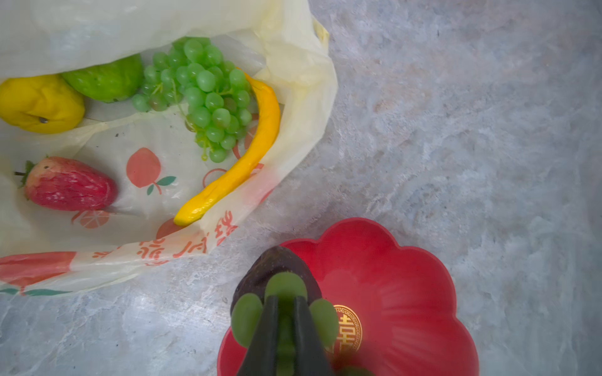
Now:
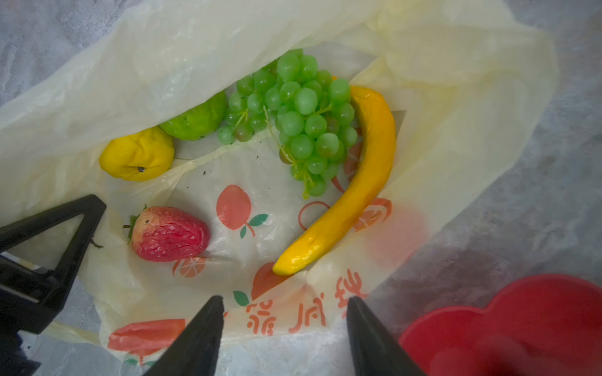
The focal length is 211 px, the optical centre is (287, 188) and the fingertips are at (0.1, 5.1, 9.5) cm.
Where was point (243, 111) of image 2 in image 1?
[158, 83]
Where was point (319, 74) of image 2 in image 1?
[224, 63]
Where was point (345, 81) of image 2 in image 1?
[245, 73]
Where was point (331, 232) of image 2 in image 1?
[223, 189]
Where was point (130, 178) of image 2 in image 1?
[29, 128]
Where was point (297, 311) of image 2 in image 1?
[185, 245]
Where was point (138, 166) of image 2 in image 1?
[39, 117]
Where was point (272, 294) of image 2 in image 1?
[168, 236]
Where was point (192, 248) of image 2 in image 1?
[95, 199]
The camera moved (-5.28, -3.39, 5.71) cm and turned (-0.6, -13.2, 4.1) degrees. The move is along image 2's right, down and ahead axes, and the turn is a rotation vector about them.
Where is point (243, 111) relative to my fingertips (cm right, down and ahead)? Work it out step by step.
In image 1: (158, 83)
Lens distortion: small
Corrected for the turn = (158, 83) rotated by (0.6, 13.2, -4.1) degrees = (211, 98)
Disparity in x = 211 − 243 = -32 px
Pixels from centre = 211 − 287 = -76 px
Depth = (focal length × move right − pixels from centre × move ahead) / disparity = (211 × (-5.28) − (-76) × 5.71) / (-32) = (-1114.08 − (-433.96)) / (-32) = -680.12 / (-32) = 21.3 cm
Right of the camera ≈ -4.5 cm
Down from the camera ≈ -7.3 cm
From the fingertips = (right, down, depth) − fingertips = (-4.5, -7.3, 21.3) − (0.1, 5.1, 9.5) = (-4.6, -12.4, 11.8) cm
Between the fingers? no
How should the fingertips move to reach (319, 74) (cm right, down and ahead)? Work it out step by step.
In image 1: (224, 63)
Lens distortion: small
Corrected for the turn = (224, 63) rotated by (0.6, 13.2, -4.1) degrees = (266, 69)
Disparity in x = 266 − 319 = -53 px
Pixels from centre = 266 − 287 = -21 px
Depth = (focal length × move right − pixels from centre × move ahead) / disparity = (211 × (-5.28) − (-21) × 5.71) / (-53) = (-1114.08 − (-119.91)) / (-53) = -994.17 / (-53) = 18.8 cm
Right of the camera ≈ 2.9 cm
Down from the camera ≈ -9.6 cm
From the fingertips = (right, down, depth) − fingertips = (2.9, -9.6, 18.8) − (0.1, 5.1, 9.5) = (2.8, -14.7, 9.3) cm
Between the fingers? no
